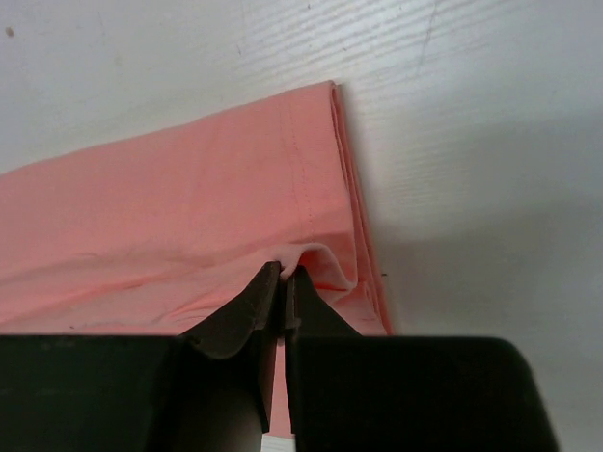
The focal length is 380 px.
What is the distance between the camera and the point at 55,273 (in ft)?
0.908

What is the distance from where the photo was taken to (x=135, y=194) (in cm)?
23.0

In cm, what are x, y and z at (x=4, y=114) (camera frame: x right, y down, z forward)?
(-20.5, -7.7, 25.9)

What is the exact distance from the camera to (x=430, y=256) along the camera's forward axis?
17.8 cm

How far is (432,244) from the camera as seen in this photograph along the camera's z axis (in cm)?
17.6

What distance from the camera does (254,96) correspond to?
7.32 inches

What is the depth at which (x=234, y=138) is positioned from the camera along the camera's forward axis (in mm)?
194

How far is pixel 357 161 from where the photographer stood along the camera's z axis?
17.7 centimetres

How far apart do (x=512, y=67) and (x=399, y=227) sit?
78 millimetres

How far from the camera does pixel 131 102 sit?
0.214m

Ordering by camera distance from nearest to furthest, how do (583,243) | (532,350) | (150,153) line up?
(583,243), (532,350), (150,153)

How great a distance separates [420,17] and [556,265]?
4.60 inches

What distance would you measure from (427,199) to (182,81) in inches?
5.43

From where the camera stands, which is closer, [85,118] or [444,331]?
[444,331]

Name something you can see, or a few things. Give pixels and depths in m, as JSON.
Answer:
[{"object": "pink shirt", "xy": [184, 218], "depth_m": 0.219}]

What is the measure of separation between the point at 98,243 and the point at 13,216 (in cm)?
8.5

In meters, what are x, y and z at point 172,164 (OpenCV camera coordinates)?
(-0.073, -0.035, 0.214)

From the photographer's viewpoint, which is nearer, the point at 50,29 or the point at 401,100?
the point at 401,100
